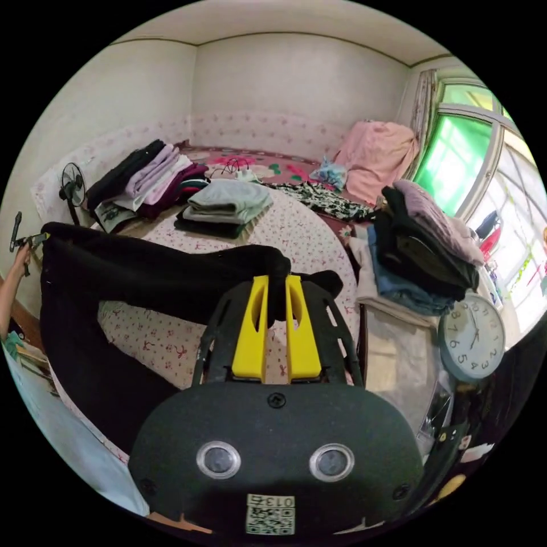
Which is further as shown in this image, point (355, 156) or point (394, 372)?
point (355, 156)

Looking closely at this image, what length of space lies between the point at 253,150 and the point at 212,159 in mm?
727

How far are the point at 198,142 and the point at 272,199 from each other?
2.481 m

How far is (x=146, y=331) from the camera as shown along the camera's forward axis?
292mm

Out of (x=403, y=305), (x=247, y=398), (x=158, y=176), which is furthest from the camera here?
(x=158, y=176)

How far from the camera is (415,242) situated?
10.81 inches

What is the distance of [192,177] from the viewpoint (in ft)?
1.849

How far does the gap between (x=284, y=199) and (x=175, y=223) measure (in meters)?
0.510

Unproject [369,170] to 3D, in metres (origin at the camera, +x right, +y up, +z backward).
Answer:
(0.853, 0.959, -1.096)

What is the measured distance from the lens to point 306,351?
0.219 ft

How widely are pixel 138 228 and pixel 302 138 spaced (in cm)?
223.0

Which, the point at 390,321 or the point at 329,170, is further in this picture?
the point at 329,170

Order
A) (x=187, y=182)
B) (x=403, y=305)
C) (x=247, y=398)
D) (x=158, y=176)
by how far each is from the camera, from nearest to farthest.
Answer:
(x=247, y=398), (x=403, y=305), (x=158, y=176), (x=187, y=182)

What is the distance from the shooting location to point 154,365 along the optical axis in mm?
254

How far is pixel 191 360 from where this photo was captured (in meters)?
0.279

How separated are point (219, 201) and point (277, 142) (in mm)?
2106

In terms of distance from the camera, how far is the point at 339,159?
5.064 feet

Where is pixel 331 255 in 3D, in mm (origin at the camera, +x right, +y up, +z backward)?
(198, 76, -529)

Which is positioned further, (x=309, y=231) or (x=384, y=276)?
(x=309, y=231)

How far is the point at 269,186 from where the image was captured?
922 millimetres

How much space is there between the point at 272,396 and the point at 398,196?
50.5cm

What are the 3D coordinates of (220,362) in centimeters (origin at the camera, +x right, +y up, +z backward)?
(-2.4, -3.7, -6.2)

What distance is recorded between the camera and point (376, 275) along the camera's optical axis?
373 mm
